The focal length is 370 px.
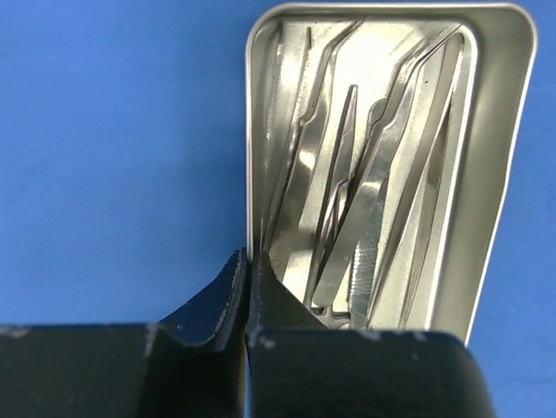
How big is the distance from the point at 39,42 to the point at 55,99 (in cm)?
2.0

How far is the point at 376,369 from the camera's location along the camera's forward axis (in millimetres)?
31

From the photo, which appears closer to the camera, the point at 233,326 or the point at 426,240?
the point at 233,326

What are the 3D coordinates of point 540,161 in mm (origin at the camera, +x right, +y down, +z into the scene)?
(120, -22, 170)

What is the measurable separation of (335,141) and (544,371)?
0.199 meters

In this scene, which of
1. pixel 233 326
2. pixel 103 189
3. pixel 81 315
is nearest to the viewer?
pixel 233 326

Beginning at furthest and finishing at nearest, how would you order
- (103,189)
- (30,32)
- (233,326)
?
(103,189), (30,32), (233,326)

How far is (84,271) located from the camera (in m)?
0.167

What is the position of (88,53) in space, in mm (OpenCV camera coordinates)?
(-70, -58, 134)

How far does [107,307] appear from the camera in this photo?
0.575ft

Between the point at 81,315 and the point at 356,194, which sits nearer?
the point at 356,194

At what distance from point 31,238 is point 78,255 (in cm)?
2.1

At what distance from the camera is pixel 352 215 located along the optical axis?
15.5 centimetres

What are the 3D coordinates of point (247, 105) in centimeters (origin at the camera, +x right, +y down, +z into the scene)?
(-1.1, -3.8, 13.5)

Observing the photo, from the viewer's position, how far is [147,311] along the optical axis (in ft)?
0.586

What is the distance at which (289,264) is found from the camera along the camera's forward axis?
16.1 centimetres

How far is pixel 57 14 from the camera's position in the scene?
0.420 ft

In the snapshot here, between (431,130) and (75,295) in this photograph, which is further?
(75,295)

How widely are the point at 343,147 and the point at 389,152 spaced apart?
0.019 metres

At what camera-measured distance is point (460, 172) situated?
154mm

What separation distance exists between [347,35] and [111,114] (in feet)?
0.310

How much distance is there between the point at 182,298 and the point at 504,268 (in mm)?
164

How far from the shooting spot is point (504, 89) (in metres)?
0.136
